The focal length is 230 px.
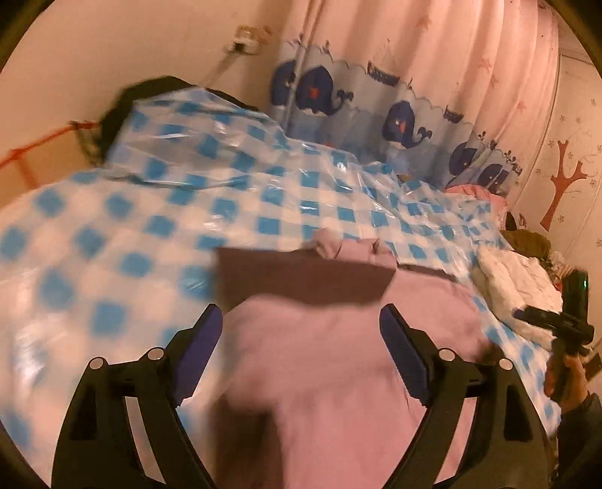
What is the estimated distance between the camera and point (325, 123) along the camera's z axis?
921 mm

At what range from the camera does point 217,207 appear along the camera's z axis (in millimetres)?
490

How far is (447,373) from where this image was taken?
0.193 ft

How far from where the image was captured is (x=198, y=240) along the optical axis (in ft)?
1.328

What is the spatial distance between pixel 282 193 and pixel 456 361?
0.598 metres

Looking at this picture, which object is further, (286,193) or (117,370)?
(286,193)

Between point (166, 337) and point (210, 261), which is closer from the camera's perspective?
point (166, 337)

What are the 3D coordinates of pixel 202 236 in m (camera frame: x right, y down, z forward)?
(-0.182, -0.016, 0.417)

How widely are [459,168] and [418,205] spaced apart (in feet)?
1.885

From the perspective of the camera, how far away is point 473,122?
0.798m

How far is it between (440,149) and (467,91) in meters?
0.373

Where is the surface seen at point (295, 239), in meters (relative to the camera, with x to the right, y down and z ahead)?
(-0.005, -0.012, 0.500)

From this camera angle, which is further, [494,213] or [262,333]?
[494,213]

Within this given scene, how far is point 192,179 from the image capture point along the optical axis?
1.648 ft

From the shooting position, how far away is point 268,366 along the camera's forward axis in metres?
0.231

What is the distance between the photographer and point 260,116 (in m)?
0.637

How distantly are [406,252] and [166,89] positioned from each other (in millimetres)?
871

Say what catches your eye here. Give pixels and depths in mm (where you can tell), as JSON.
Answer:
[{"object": "red tree decal", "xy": [563, 179]}, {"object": "curtain", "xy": [395, 94], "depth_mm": 782}]
